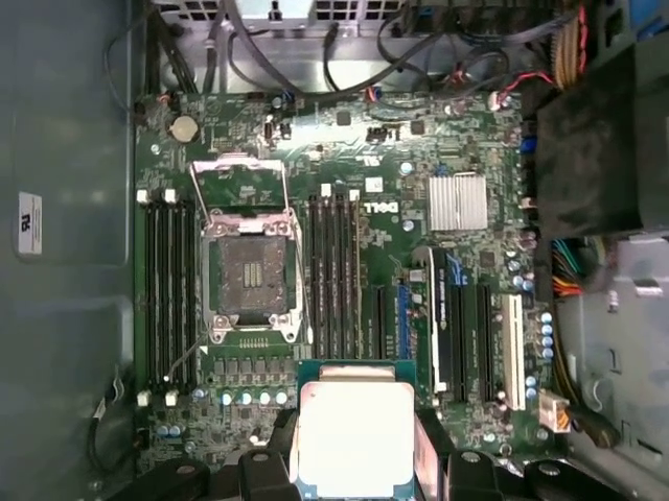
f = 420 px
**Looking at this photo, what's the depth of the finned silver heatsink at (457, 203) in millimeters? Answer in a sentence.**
It's roughly 317 millimetres from the lens.

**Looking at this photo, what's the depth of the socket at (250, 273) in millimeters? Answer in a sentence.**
It's roughly 315 millimetres from the lens.

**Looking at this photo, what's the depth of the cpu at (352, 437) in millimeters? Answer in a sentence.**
It's roughly 152 millimetres from the lens.

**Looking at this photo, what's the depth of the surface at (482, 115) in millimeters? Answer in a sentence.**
It's roughly 330 millimetres from the lens.

